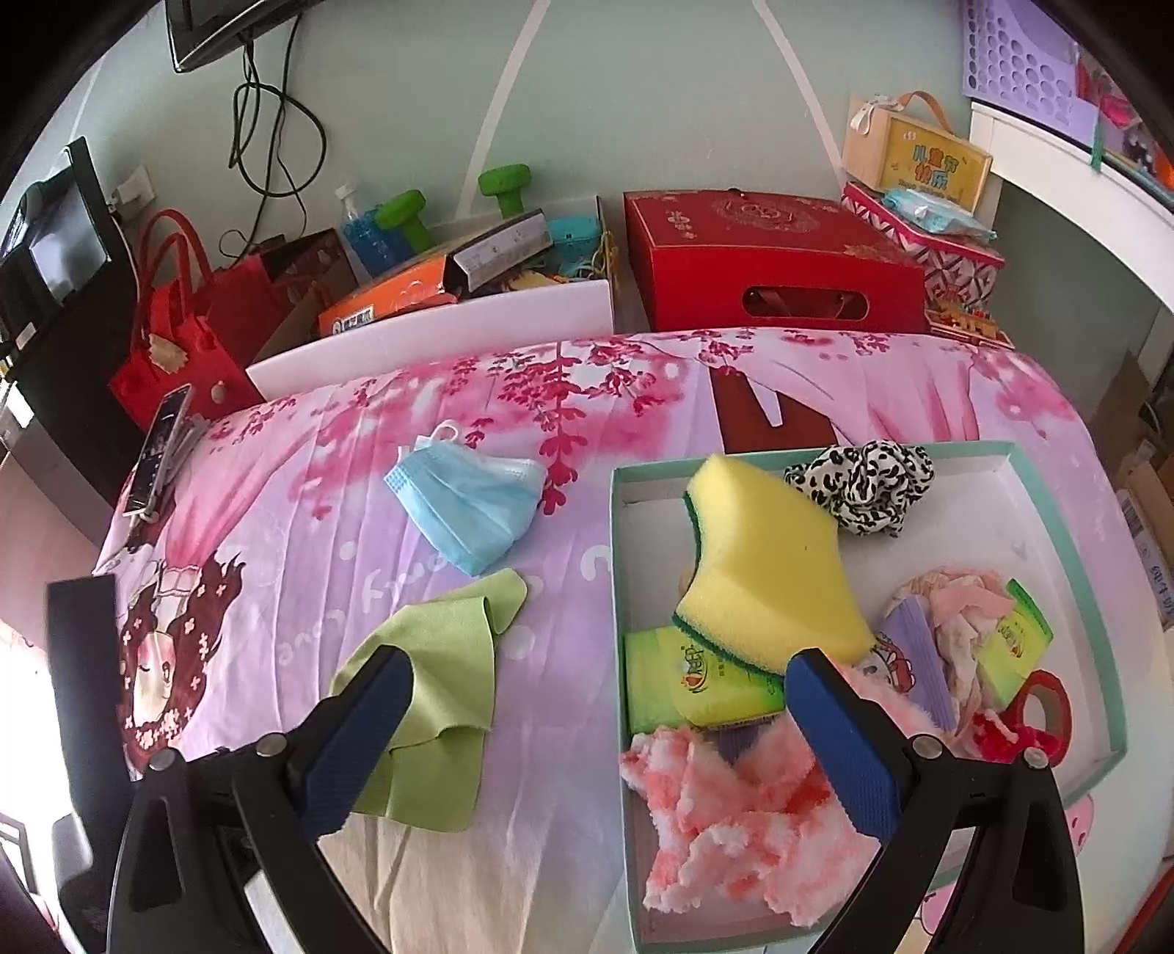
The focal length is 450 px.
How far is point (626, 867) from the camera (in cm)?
13.5
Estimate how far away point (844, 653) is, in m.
0.14
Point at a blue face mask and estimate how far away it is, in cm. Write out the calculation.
Position in the image: (465, 505)
Edge pixels: (398, 458), (526, 532)
Apparent size = sqrt((526 - 398)^2 + (532 - 458)^2) = 148 px
Real size: about 8.0 cm
Depth = focal length * real size / apparent size = 450 * 8.0 / 148 = 24.3 cm
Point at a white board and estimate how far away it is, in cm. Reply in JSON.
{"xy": [439, 330], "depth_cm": 36.5}
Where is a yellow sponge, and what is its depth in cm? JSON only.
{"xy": [771, 565], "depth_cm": 14.8}
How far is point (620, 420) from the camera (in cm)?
29.4
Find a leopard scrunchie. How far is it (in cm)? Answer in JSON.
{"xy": [863, 481], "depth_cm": 19.0}
